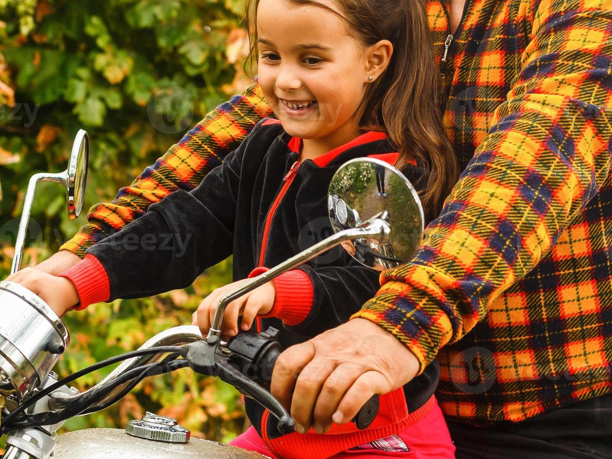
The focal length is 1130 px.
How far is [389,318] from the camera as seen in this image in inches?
53.2

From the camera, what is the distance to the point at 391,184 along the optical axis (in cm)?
122

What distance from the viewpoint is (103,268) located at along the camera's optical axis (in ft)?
5.74

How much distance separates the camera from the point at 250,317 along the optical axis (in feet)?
4.65

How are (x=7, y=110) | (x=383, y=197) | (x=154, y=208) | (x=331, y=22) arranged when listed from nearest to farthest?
1. (x=383, y=197)
2. (x=331, y=22)
3. (x=154, y=208)
4. (x=7, y=110)

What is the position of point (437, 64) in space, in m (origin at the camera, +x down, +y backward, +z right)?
(-0.26, -1.79, 0.20)

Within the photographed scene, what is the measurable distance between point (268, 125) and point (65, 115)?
2115mm

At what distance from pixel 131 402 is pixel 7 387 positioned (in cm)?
260

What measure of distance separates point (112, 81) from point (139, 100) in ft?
0.37

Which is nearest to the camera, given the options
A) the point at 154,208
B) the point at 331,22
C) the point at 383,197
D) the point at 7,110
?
the point at 383,197

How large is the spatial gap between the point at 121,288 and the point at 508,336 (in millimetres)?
601

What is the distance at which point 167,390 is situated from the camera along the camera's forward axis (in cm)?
392

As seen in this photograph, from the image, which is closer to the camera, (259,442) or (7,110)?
(259,442)

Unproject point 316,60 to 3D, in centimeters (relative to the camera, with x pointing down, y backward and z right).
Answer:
(-25, -165, 1)

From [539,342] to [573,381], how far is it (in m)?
0.08

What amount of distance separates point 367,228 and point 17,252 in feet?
1.74

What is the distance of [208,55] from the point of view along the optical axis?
3.89 metres

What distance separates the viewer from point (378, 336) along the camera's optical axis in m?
1.34

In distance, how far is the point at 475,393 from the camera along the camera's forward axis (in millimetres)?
1762

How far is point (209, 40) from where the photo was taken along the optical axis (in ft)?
12.6

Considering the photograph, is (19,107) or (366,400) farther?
(19,107)

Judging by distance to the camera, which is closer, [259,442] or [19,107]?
[259,442]

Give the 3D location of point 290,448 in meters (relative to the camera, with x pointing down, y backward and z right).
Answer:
(0.31, -1.59, -0.02)
